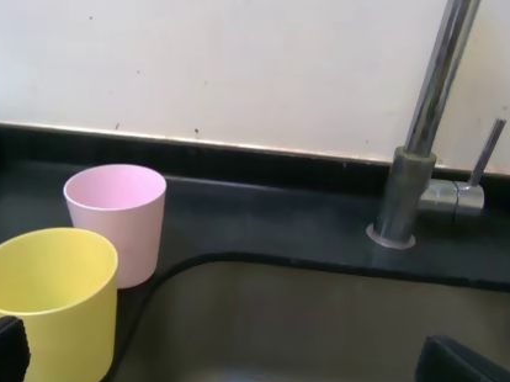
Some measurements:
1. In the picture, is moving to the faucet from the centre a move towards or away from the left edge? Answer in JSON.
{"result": "away from"}
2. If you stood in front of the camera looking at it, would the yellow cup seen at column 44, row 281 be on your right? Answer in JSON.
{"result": "yes"}
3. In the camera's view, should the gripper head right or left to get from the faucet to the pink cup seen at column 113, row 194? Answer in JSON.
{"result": "left"}
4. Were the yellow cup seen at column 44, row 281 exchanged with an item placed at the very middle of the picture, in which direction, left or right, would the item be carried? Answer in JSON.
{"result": "left"}
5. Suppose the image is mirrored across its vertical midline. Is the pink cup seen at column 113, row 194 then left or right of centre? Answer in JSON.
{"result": "right"}
